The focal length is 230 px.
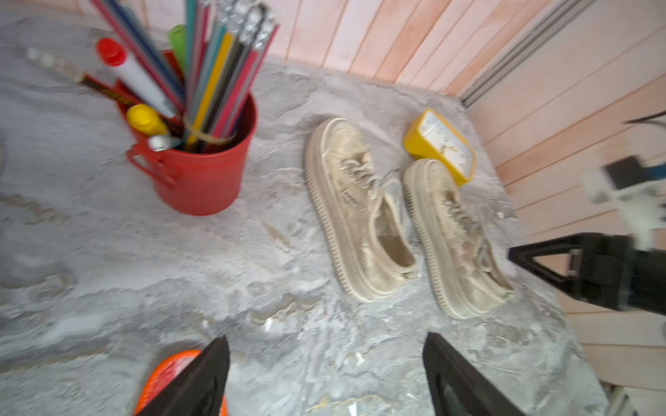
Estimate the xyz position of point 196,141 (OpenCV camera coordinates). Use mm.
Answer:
(-111, -56, 199)

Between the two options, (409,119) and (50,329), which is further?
(409,119)

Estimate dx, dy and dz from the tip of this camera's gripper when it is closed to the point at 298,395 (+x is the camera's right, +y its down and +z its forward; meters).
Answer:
(-0.029, 0.124, 0.143)

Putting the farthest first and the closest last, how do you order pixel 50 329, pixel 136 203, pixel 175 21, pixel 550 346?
pixel 550 346 → pixel 175 21 → pixel 136 203 → pixel 50 329

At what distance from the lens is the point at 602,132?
47.9cm

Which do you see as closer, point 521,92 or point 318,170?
point 318,170

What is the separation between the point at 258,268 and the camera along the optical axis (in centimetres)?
26.5

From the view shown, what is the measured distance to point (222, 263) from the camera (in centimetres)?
25.1

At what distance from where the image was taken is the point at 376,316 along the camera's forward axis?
1.003ft

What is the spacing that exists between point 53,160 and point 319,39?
397 millimetres

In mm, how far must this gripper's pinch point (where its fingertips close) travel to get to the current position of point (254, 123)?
164

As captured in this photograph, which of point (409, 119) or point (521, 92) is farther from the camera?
point (521, 92)

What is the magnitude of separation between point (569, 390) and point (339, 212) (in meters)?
0.524

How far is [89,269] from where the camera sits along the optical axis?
0.206m

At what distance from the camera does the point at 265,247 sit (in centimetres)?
27.7

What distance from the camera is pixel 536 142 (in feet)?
1.858

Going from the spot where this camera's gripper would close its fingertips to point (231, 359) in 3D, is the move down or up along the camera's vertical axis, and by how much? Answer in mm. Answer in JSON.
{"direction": "down", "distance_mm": 83}

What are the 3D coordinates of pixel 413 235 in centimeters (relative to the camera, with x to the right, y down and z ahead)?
(14.1, 3.5, 38.2)

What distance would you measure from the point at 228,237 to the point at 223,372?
0.190 metres

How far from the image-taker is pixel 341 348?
0.895 ft

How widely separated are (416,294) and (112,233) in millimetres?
370

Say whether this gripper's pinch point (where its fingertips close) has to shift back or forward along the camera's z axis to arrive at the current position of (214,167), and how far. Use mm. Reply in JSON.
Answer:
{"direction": "forward", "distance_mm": 88}

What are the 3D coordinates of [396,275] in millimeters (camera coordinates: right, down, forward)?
(74, 63, 248)

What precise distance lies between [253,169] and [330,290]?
0.177 metres

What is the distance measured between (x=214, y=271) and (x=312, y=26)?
0.392m

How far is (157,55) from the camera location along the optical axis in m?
0.170

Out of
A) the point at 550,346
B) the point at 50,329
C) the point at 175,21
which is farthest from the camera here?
the point at 550,346
